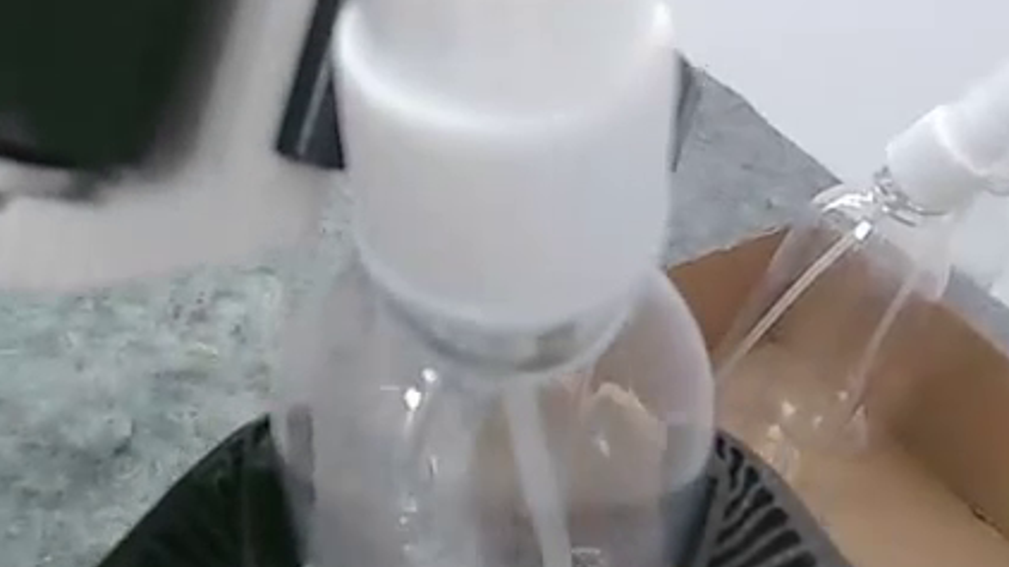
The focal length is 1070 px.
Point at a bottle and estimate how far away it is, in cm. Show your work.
Location: (818, 357)
Endpoints: (825, 194), (950, 270)
Apparent span = √((950 - 825)² + (270 - 194)²) = 146 px
Actual span ≈ 3.7 cm
Depth = focal length · actual span / apparent span = 1070 · 3.7 / 146 = 27.1 cm
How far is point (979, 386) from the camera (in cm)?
34.3
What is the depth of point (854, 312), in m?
0.29
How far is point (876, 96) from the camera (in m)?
0.52
